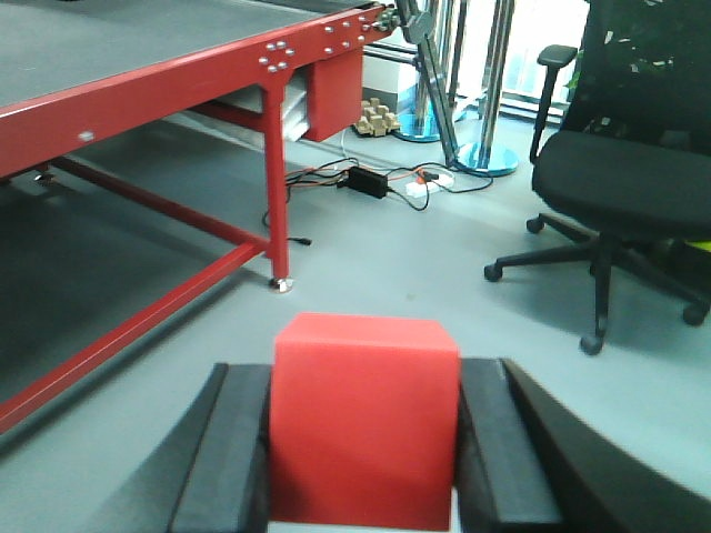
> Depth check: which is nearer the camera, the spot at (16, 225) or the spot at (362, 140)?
the spot at (16, 225)
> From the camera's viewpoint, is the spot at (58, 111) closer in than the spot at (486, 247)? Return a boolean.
true
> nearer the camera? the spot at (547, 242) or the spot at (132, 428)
the spot at (132, 428)
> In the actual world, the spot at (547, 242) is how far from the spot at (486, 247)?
0.23 meters
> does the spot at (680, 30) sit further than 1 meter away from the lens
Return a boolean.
true
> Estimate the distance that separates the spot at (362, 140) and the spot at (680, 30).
1.49 meters
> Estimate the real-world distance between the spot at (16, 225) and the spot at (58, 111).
1.28 meters
